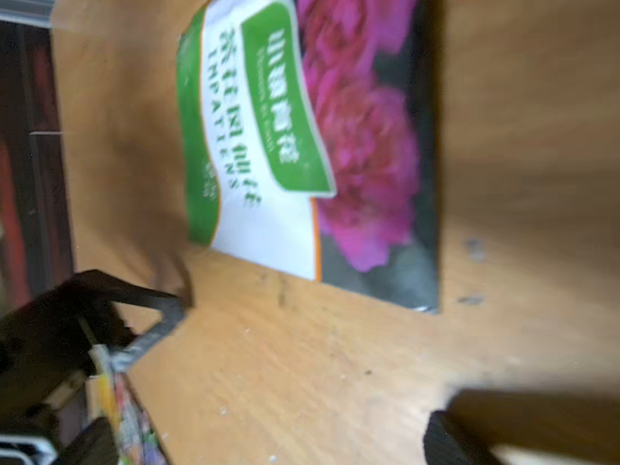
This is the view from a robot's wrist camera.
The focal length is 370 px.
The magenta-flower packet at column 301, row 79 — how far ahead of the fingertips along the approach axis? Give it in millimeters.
58 mm.
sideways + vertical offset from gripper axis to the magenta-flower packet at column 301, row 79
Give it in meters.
0.011 m to the right, then 0.073 m up.
